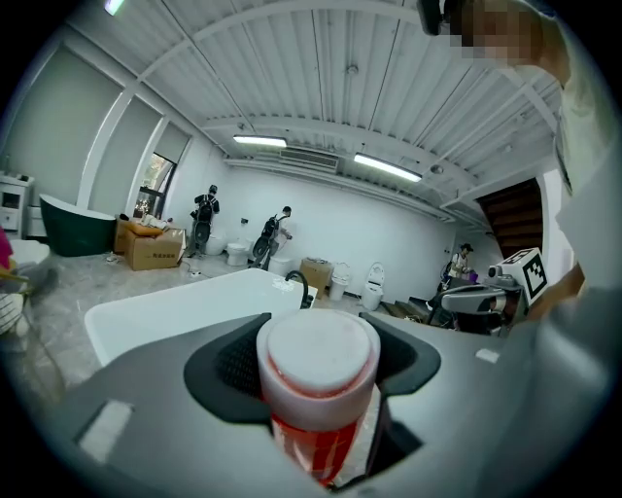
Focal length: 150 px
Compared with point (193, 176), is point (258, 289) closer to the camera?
Yes
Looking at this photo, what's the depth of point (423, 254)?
307 cm
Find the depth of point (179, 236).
169 cm
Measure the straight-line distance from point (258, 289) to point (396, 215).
333 cm
